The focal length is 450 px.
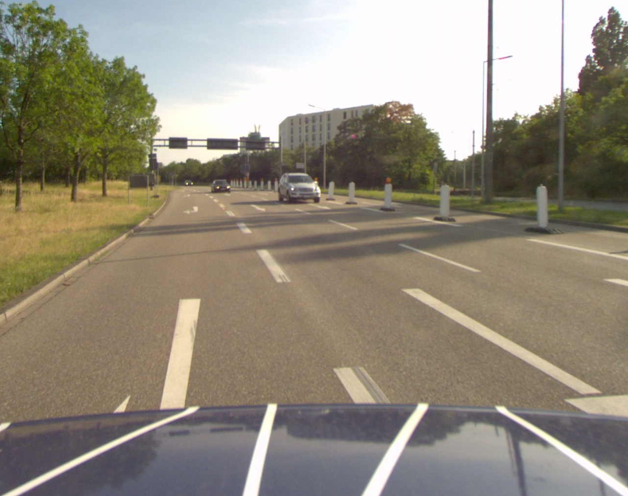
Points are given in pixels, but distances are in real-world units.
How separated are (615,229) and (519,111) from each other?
53489 millimetres

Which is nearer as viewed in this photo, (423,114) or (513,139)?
(513,139)

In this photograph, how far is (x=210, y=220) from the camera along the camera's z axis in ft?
55.8

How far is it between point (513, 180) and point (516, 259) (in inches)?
2059

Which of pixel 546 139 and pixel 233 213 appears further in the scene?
pixel 546 139

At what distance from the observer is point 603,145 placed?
1691 inches

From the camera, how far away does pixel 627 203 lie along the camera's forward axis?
1274 inches

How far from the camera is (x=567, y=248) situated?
35.9 ft

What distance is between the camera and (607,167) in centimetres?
3893

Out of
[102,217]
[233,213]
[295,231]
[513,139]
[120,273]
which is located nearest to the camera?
[120,273]

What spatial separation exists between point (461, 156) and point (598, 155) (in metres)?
35.7

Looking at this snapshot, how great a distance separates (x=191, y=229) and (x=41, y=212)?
9.85 metres

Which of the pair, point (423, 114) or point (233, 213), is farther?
point (423, 114)

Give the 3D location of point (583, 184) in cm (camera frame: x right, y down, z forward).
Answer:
(2134, -532, 3757)

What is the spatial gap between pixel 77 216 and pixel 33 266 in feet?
32.4

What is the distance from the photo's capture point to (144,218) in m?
16.2

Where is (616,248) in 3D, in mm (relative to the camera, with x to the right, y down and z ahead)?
(6753, -82, 10870)

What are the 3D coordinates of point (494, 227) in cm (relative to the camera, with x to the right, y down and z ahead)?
(573, -75, 1509)

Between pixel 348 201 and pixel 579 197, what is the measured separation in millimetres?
20358

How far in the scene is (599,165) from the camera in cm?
4092

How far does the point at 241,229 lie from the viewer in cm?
1420

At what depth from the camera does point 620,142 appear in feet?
135

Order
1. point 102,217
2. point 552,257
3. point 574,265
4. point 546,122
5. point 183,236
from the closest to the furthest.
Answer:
point 574,265 < point 552,257 < point 183,236 < point 102,217 < point 546,122
